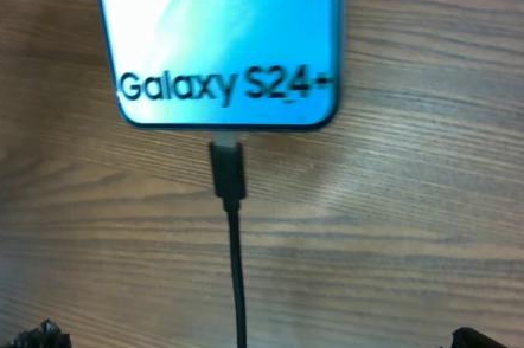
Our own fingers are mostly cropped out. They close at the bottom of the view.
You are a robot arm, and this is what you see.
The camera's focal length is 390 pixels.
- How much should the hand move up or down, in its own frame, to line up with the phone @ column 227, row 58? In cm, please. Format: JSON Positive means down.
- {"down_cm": -6.4}
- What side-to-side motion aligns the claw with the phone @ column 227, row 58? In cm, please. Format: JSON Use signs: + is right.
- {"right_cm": -1.1}
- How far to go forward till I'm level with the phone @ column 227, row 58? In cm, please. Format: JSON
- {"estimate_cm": 4.6}
